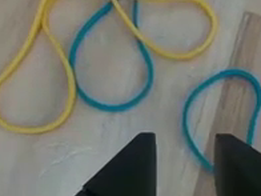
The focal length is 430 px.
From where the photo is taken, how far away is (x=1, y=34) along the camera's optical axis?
202 mm

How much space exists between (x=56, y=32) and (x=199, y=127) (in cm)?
7.8

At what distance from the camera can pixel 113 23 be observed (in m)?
0.202

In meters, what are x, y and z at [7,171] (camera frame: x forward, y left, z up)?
(0.183, 0.051, -0.030)

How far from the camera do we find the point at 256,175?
8.1 centimetres

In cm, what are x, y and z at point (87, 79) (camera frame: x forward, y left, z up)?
(19.4, 1.9, 0.8)

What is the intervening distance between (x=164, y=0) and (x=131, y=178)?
5.56 inches

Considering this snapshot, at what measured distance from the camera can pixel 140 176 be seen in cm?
8.0

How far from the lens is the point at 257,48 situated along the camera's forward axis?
0.197 m

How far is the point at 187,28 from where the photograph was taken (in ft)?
0.659

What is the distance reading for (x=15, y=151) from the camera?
185 mm

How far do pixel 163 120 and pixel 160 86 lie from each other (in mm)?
16

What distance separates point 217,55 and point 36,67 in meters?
0.082

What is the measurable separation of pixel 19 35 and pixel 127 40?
0.163 feet

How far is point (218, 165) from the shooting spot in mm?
102

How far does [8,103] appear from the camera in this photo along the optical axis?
19.2 cm

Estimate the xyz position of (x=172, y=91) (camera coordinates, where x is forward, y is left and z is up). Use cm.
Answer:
(19.2, -1.9, 0.3)
